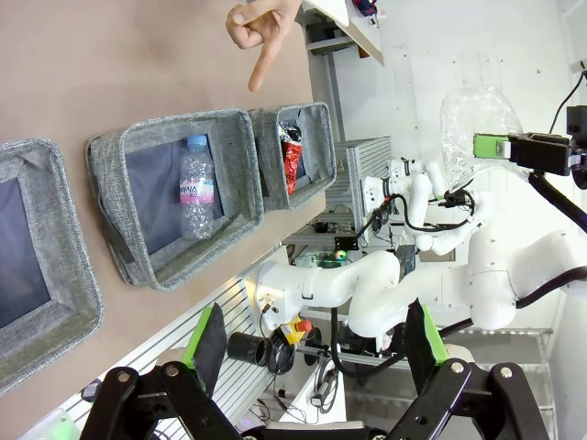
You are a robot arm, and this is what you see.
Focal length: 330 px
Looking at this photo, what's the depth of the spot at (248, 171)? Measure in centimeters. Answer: Approximately 61 centimeters.
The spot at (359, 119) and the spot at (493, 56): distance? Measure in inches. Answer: Roughly 60 inches.
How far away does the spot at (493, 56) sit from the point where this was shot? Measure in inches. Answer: 96 inches or so.
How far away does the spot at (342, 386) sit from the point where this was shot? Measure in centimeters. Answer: Around 132 centimeters.
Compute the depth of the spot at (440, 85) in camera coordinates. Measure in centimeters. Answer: I'd say 278 centimeters.
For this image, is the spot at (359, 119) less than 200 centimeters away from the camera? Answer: No.
